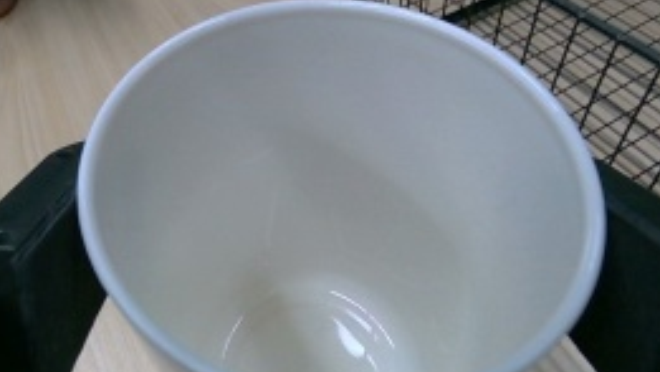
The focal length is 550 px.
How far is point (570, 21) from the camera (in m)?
0.304
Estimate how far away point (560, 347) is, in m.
0.193
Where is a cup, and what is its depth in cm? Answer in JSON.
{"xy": [342, 218], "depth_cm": 12.0}
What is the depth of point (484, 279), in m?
0.090
